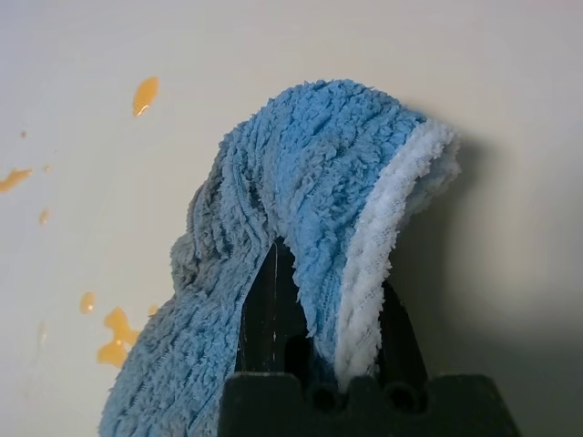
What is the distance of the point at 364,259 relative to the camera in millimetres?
85

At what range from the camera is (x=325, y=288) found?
0.088 meters

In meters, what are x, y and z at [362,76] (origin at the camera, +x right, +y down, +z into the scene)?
(0.031, -0.058, 0.145)

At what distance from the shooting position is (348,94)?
10.7 cm

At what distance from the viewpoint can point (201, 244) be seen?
140mm

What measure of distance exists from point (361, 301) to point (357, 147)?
1.67 inches

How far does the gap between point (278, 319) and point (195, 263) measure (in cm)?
6.5

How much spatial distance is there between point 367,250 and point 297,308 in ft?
0.074

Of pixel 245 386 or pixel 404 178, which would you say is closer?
pixel 245 386

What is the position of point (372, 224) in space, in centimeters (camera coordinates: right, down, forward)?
(2.1, 0.2, 8.8)

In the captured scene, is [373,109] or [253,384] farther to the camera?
[373,109]

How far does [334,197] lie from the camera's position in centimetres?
9.4

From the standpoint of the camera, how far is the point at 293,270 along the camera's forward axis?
3.89 inches

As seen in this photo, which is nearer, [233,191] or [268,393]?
[268,393]

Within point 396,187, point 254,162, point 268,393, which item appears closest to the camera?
point 268,393

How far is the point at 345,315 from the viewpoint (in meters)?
0.081

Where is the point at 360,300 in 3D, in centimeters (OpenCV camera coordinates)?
(1.7, 1.9, 8.2)

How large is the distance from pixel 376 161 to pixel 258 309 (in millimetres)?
49

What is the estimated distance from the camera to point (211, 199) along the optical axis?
0.141 m

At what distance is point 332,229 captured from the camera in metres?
0.093

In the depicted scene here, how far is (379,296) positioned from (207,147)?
13.4 centimetres

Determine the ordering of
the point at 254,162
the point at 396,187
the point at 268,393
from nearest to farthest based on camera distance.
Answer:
the point at 268,393 < the point at 396,187 < the point at 254,162
